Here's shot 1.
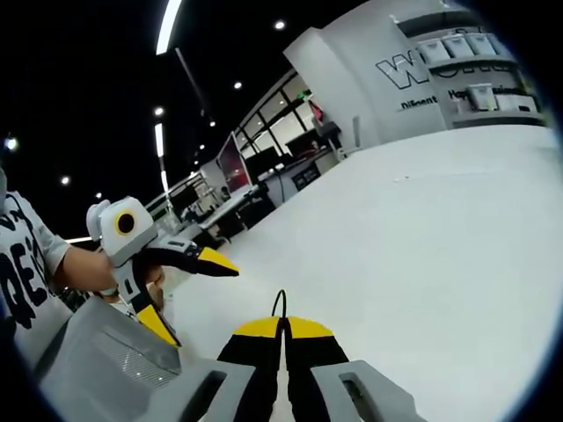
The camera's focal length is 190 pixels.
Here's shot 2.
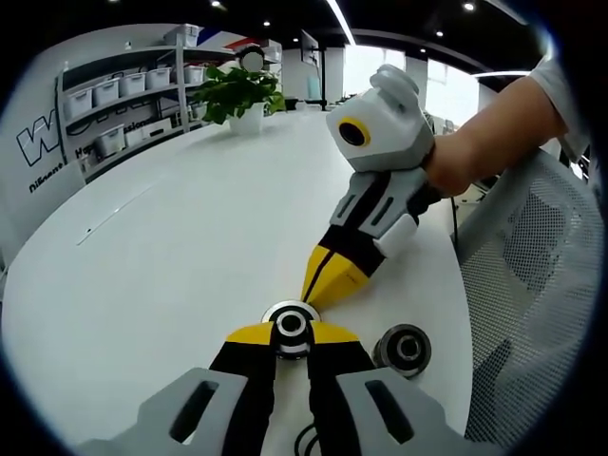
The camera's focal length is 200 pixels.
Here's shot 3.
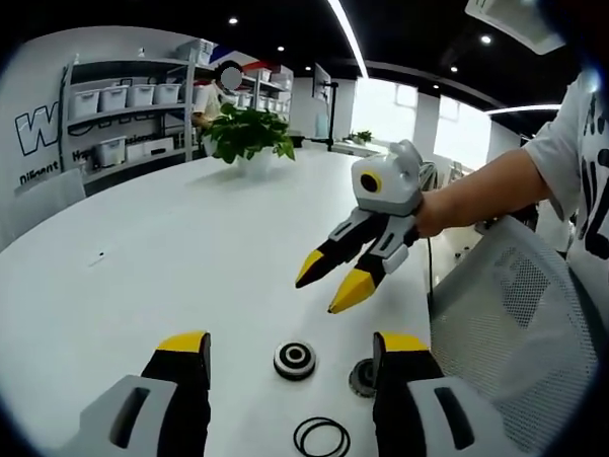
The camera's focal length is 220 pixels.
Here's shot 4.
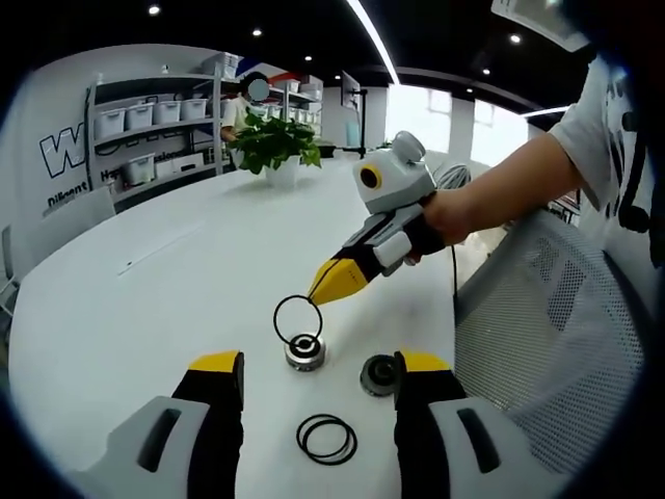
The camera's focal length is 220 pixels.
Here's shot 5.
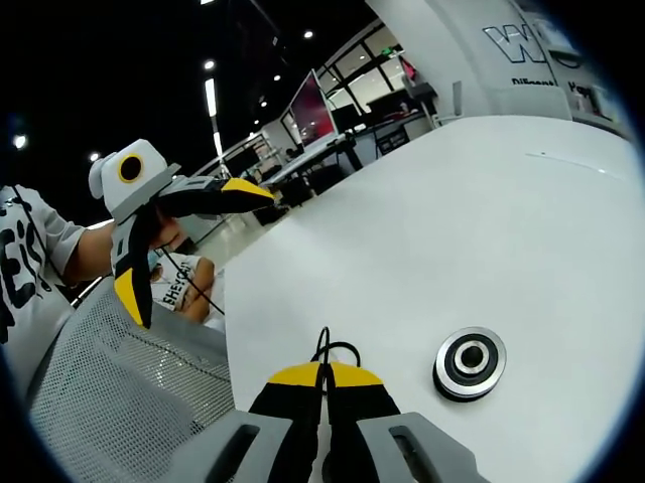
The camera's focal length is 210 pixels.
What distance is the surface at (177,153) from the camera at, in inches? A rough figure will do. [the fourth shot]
That's 84 inches.
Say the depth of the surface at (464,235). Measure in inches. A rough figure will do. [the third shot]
About 99 inches from the camera.
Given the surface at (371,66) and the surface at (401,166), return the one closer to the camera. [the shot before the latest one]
Closer: the surface at (401,166)
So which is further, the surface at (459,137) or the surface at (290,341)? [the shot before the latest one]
The more distant is the surface at (459,137).
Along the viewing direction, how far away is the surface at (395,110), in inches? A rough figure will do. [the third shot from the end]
Approximately 176 inches.
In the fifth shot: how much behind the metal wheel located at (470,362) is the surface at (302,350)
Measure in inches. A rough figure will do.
Estimated 4 inches.
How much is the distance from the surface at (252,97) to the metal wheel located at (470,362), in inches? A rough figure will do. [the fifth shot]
They're about 191 inches apart.
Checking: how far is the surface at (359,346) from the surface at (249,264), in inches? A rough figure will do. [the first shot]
They're about 13 inches apart.
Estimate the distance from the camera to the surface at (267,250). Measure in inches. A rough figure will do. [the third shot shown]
The surface at (267,250) sits about 15 inches away.
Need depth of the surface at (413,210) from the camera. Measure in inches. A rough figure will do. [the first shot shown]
Its depth is about 10 inches.
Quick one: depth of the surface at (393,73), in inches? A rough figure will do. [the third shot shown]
Approximately 157 inches.
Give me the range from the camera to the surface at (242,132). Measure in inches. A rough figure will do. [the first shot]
It's about 180 inches away.
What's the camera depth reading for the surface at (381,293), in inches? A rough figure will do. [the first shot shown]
It's 7 inches away.
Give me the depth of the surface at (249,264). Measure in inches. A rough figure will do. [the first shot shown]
16 inches, roughly.
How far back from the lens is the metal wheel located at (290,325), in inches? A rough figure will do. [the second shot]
Approximately 5 inches.
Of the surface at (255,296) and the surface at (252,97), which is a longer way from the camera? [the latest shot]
The surface at (252,97) sits farther back.
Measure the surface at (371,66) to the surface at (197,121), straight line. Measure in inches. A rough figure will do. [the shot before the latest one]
Close to 162 inches.
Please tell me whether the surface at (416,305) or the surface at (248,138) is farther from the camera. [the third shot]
the surface at (248,138)
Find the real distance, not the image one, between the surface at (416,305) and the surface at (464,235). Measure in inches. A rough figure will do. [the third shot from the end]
Roughly 123 inches.
